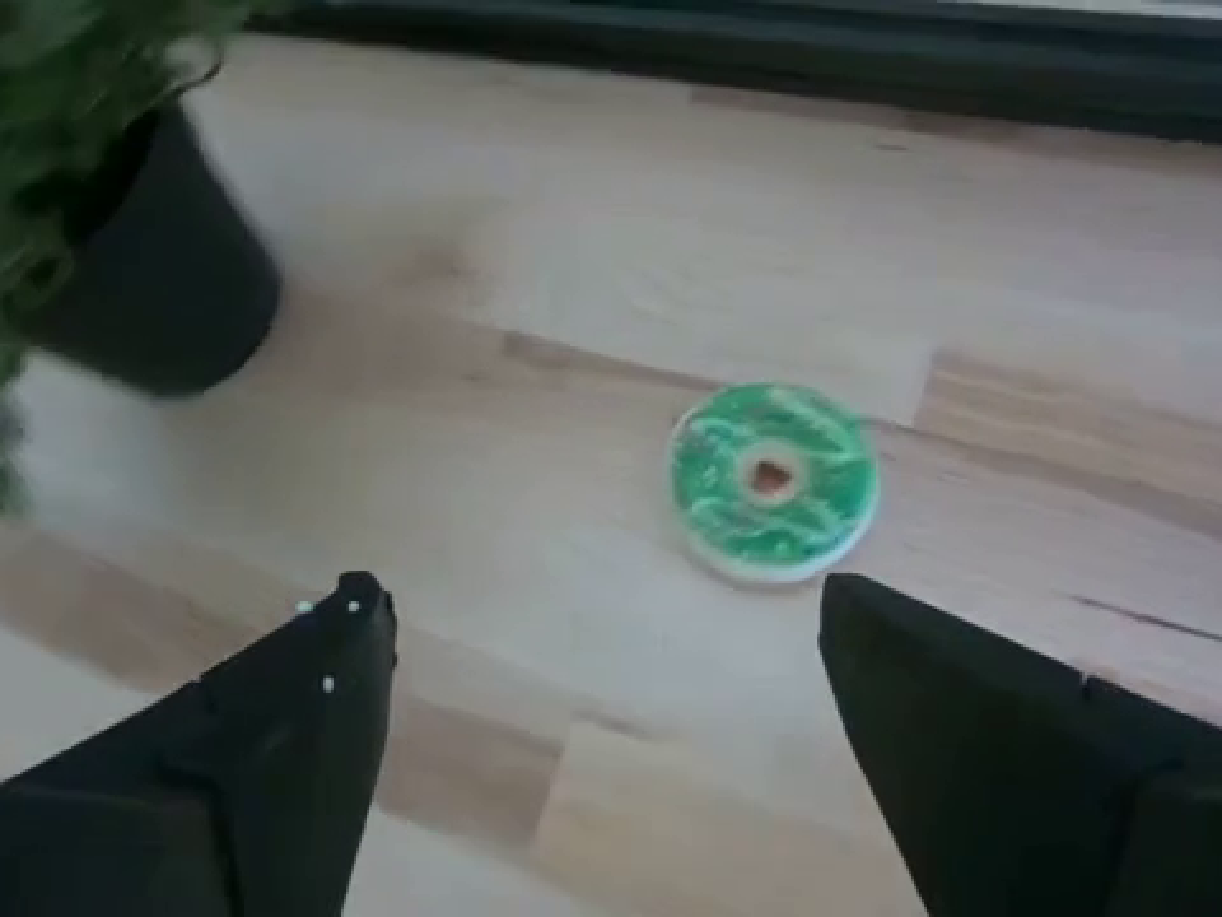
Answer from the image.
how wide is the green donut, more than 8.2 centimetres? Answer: No.
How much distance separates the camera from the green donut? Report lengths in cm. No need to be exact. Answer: 20
